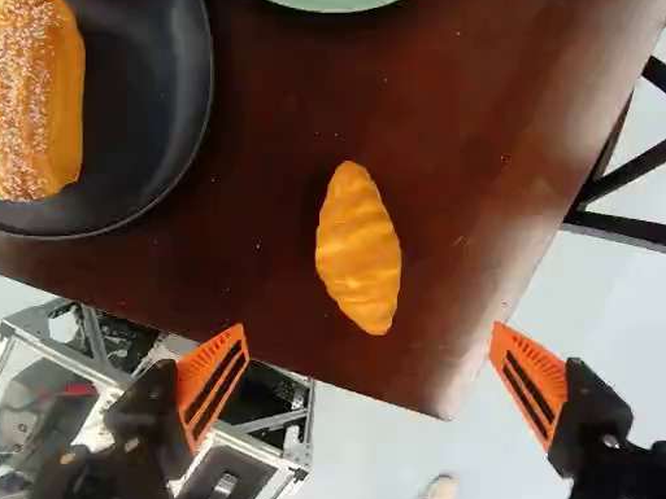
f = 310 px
Physically, the whole croissant is about 123 mm in length.
Side to side, the width of the whole croissant is about 66 mm.
The real-world distance between the black plate and the whole croissant is approximately 187 mm.
The distance from the camera to the black plate comes out to 237 mm.
